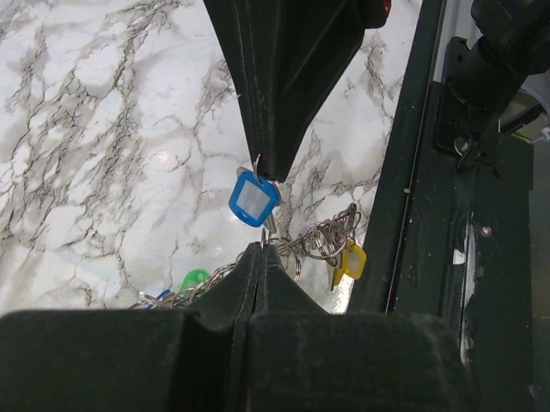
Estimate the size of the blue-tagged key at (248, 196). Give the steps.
Actual size ≈ 2.3 cm
Opposite edges: (233, 188), (272, 210)
Size in pixels = √((272 - 233)² + (210 - 188)²) = 45 px
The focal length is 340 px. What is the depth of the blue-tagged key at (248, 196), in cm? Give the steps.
Distance from the camera = focal length × actual size / size in pixels = 340 × 2.3 / 45 = 17.4 cm
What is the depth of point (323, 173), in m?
0.344
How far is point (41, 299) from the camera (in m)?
0.265
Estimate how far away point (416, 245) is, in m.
0.322
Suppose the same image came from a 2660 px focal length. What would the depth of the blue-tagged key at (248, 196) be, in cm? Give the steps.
Distance from the camera = focal length × actual size / size in pixels = 2660 × 2.3 / 45 = 136.0 cm
